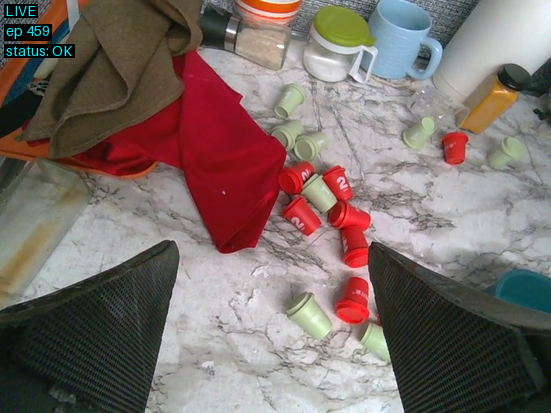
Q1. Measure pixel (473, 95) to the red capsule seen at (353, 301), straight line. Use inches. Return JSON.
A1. {"result_in": 15.9}

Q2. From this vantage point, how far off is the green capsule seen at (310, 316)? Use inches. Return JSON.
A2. {"result_in": 13.2}

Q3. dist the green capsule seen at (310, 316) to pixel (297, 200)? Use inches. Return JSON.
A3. {"result_in": 5.1}

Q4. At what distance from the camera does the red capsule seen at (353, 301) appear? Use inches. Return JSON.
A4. {"result_in": 13.7}

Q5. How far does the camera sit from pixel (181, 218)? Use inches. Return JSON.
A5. {"result_in": 15.3}

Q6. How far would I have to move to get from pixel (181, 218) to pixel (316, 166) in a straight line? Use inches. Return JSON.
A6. {"result_in": 7.6}

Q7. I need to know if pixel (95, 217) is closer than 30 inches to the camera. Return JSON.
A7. {"result": true}

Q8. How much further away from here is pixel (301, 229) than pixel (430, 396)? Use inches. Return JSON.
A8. {"result_in": 12.0}

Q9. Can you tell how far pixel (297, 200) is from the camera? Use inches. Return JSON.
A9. {"result_in": 15.4}

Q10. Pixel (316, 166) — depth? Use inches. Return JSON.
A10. {"result_in": 18.1}

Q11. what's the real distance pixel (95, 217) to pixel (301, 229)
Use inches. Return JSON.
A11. {"result_in": 9.1}

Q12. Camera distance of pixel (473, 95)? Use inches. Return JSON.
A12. {"result_in": 20.9}

